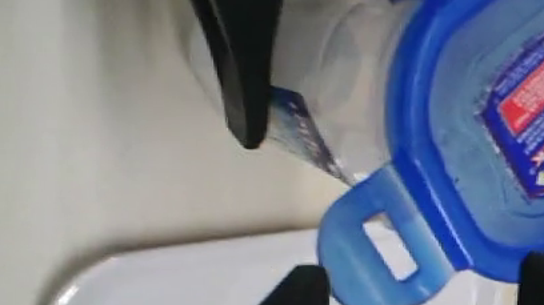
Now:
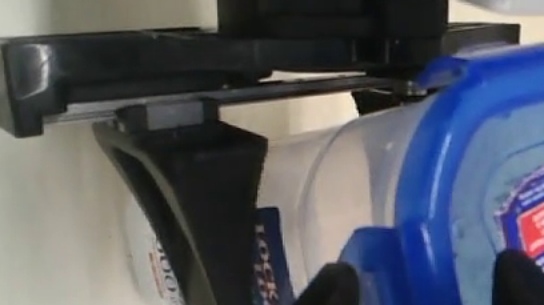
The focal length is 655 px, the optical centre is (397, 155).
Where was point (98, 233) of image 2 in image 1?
[165, 24]
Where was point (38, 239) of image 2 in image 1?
[121, 24]
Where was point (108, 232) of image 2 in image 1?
[173, 24]
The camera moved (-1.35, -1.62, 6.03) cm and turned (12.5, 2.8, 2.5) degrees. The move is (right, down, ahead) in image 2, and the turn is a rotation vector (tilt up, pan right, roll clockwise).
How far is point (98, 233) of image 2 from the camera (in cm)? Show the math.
Match in image 1: (165, 24)
Lens distortion: small
With the camera's turn undone = (165, 24) rotated by (-12.5, -2.8, -2.5) degrees = (130, 178)
Disparity in y = 178 - 233 = -55 px
Pixels from centre = 178 - 155 = 23 px
Depth = (focal length × move down - pixels from centre × move ahead) / disparity = (655 × (-1.62) - 23 × 6.03) / (-55) = (-1061.1 - 138.69) / (-55) = -1199.79 / (-55) = 21.8 cm
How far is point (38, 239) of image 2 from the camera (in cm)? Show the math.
Match in image 1: (121, 24)
Lens distortion: small
With the camera's turn undone = (121, 24) rotated by (-12.5, -2.8, -2.5) degrees = (85, 180)
Disparity in y = 180 - 239 = -59 px
Pixels from centre = 180 - 155 = 25 px
Depth = (focal length × move down - pixels from centre × move ahead) / disparity = (655 × (-1.62) - 25 × 6.03) / (-59) = (-1061.1 - 150.75) / (-59) = -1211.85 / (-59) = 20.5 cm
